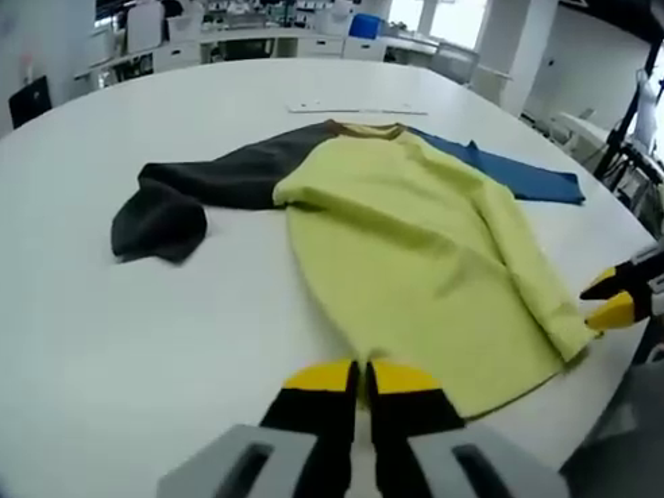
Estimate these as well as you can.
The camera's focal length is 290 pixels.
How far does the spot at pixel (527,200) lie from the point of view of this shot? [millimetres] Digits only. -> 344
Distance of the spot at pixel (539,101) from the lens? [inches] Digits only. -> 138.9
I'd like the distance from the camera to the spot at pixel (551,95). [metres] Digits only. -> 3.249
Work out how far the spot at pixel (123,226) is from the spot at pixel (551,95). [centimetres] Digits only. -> 560.3
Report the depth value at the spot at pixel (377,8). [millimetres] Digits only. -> 4650
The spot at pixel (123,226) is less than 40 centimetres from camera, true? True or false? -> true
